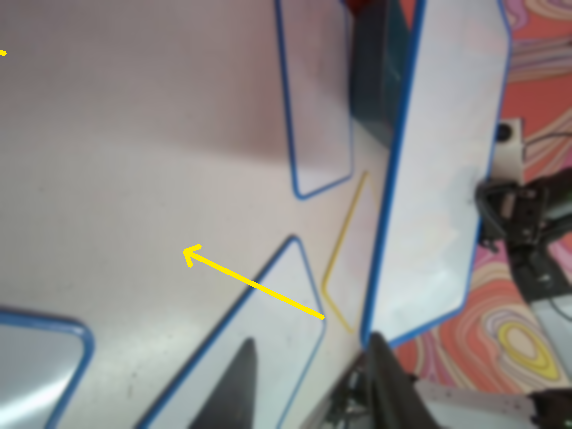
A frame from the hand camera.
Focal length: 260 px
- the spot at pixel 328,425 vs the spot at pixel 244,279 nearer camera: The spot at pixel 244,279.
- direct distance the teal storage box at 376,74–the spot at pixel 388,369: 19.4 in.
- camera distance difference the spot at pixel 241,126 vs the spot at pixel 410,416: 9.0 in.
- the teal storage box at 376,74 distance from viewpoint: 17.9 in.
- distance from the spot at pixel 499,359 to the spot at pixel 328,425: 20.4 in.
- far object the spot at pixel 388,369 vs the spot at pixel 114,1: The spot at pixel 114,1.
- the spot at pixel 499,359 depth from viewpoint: 26.4 in.
